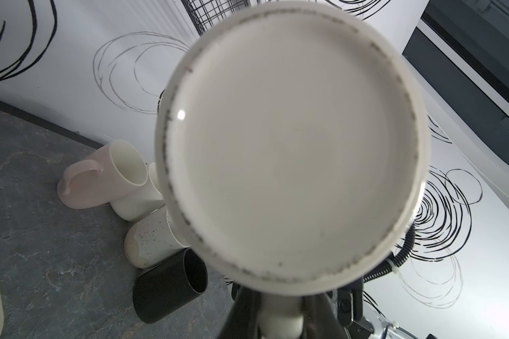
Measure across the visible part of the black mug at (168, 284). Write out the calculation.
Physical size: about 7.7 cm
Endpoints: (157, 266), (181, 306)
Size in the image = sqrt((181 - 157)^2 + (306 - 266)^2) = 47 px
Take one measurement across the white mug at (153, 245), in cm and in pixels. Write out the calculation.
Physical size: about 8.1 cm
Endpoints: (139, 220), (162, 260)
Size in the image = sqrt((162 - 139)^2 + (260 - 220)^2) = 46 px
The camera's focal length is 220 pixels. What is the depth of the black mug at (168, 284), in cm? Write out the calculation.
Distance = focal length * physical size / size in the image = 220 * 7.7 / 47 = 36.0 cm
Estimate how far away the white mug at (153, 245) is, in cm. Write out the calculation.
Distance = focal length * physical size / size in the image = 220 * 8.1 / 46 = 38.7 cm
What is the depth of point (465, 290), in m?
0.678
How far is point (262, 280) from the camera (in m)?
0.058
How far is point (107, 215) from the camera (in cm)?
40.9
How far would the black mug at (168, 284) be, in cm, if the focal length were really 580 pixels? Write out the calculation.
Distance = focal length * physical size / size in the image = 580 * 7.7 / 47 = 95.0 cm
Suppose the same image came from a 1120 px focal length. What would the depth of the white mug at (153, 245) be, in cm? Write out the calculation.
Distance = focal length * physical size / size in the image = 1120 * 8.1 / 46 = 197.2 cm
